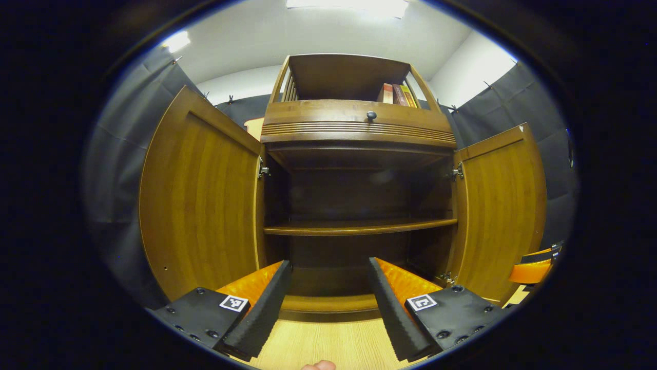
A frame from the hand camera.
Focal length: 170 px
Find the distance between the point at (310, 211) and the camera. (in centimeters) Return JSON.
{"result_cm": 66.6}
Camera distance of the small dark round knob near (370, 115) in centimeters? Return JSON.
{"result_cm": 36.6}
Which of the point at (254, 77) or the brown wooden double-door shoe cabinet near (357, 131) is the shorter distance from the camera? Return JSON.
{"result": "brown wooden double-door shoe cabinet near (357, 131)"}
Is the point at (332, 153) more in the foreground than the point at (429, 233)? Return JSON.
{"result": true}
